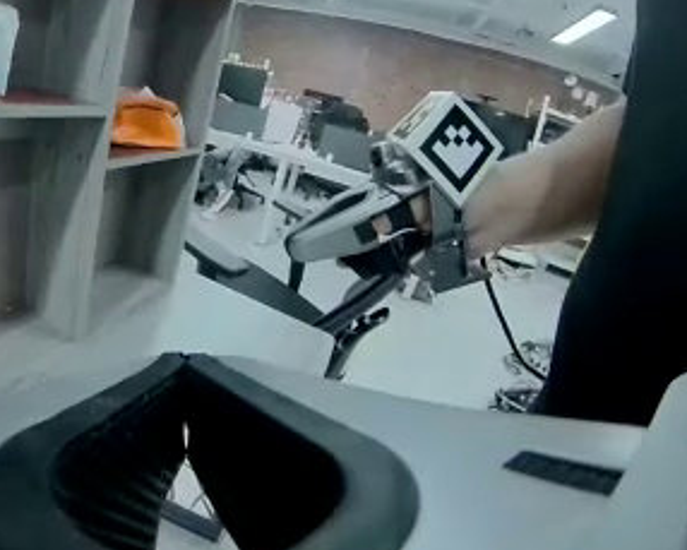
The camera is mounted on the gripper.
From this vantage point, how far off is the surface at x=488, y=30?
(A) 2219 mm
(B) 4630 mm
B
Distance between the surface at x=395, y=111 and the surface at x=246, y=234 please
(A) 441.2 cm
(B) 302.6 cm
B
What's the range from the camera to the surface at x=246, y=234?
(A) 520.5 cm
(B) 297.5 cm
B
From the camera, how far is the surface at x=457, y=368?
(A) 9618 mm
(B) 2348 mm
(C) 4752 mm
B
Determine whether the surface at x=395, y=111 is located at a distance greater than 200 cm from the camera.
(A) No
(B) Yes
B
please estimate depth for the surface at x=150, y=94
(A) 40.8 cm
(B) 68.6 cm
A
